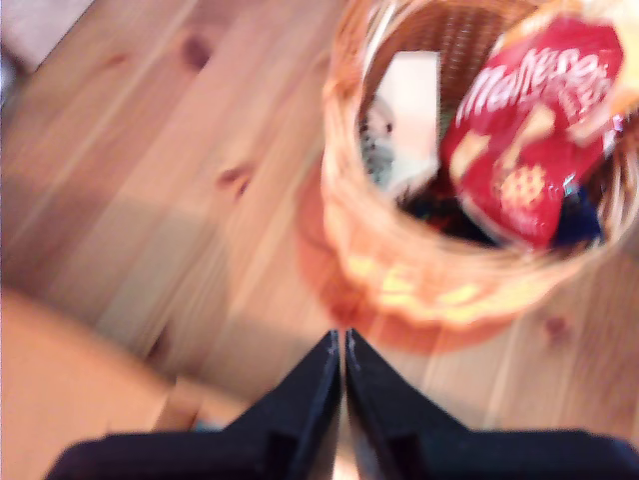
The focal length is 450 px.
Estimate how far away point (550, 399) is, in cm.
31.3
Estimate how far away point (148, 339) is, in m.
0.335
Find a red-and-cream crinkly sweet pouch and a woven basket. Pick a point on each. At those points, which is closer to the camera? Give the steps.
Red-and-cream crinkly sweet pouch: pixel (531, 129), depth ≈ 24.0 cm
Woven basket: pixel (424, 275), depth ≈ 26.8 cm
Depths: 24.0 < 26.8
Closer: red-and-cream crinkly sweet pouch
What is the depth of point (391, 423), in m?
0.081
